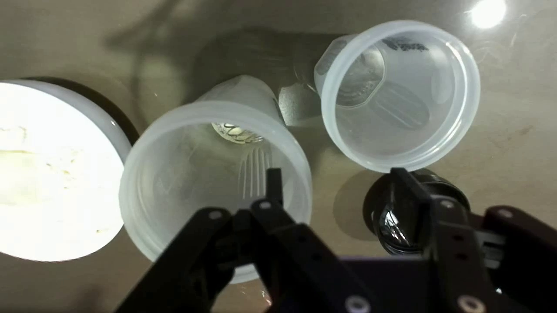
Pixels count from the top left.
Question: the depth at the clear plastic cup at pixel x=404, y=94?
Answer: 267 millimetres

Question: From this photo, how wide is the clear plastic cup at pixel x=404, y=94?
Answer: 91 millimetres

